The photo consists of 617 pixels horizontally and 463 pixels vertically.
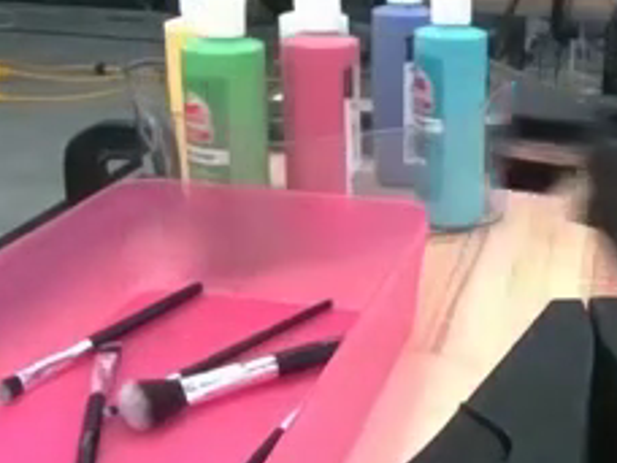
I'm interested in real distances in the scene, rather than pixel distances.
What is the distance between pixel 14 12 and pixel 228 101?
5080mm

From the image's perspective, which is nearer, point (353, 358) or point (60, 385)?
point (353, 358)

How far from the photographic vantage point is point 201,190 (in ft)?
1.824

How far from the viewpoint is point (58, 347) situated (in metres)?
0.512

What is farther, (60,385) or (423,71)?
(423,71)

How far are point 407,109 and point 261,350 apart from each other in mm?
239

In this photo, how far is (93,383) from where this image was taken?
1.526ft

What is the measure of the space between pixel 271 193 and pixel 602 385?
0.459 meters

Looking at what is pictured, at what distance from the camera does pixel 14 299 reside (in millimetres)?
491

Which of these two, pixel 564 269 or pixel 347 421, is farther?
pixel 564 269

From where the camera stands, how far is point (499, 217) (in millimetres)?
655

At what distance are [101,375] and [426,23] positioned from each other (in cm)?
33.0

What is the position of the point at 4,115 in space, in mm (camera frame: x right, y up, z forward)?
(-1355, 544, 4437)

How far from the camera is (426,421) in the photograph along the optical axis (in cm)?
42.8

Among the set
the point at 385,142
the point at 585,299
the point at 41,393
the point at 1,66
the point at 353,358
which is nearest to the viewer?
the point at 353,358

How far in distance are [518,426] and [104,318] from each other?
0.493 metres

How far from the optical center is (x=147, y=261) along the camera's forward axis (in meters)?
0.576

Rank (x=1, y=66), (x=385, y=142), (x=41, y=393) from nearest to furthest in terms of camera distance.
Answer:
(x=41, y=393)
(x=385, y=142)
(x=1, y=66)

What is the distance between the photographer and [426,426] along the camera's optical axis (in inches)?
16.67

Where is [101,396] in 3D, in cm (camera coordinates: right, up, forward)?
(-9.4, -7.8, 45.3)

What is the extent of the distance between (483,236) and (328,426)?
0.296 m

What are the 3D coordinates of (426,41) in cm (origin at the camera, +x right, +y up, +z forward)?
(8.1, 13.0, 59.8)

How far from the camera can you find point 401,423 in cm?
42.7
